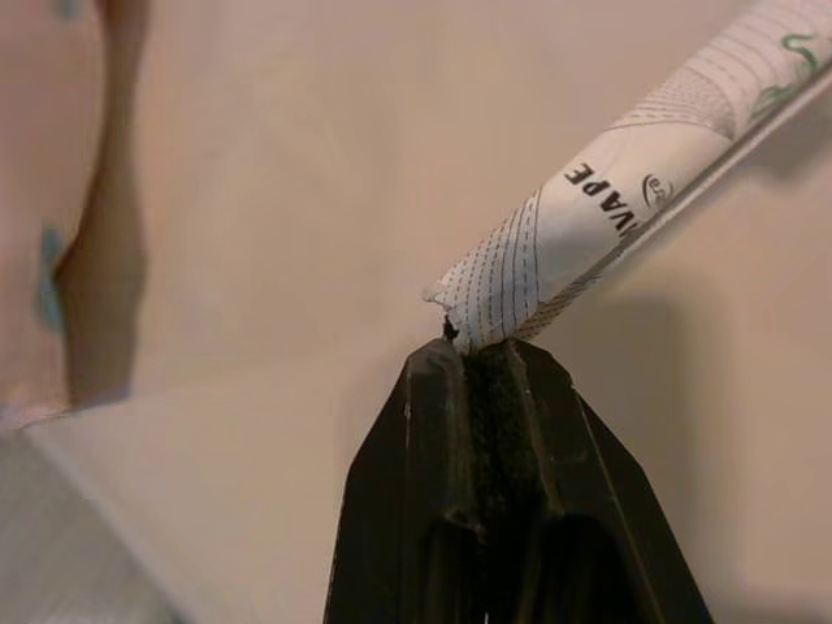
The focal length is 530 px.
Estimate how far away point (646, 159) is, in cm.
8.3
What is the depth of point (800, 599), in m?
0.097
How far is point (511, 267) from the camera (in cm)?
8.8
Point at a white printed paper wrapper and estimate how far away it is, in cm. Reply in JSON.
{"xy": [607, 200], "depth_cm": 8.3}
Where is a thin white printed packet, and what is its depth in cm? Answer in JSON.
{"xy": [39, 239], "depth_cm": 18.4}
